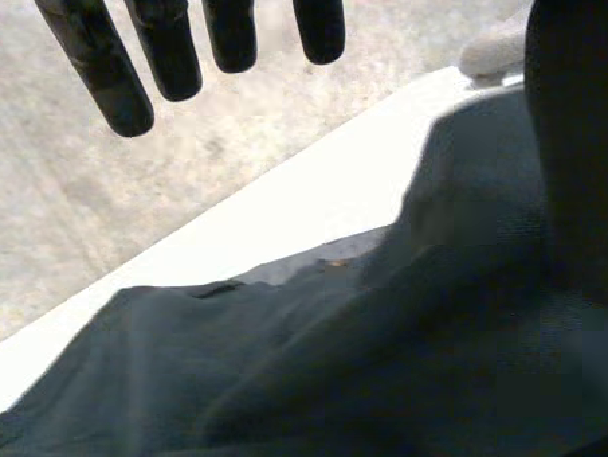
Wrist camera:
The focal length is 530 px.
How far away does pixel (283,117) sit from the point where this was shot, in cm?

80.3 centimeters or so.

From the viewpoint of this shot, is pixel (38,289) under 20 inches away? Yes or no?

no

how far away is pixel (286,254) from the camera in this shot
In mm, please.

Close to 455 millimeters.

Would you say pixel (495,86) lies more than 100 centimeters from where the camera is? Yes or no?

no

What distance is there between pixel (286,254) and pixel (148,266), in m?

0.236 meters

